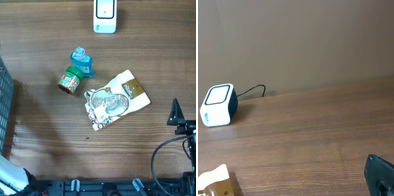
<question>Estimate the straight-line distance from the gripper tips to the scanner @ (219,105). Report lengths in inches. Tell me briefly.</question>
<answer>The gap between the jaw tips and the scanner @ (219,105) is about 17.6 in.</answer>
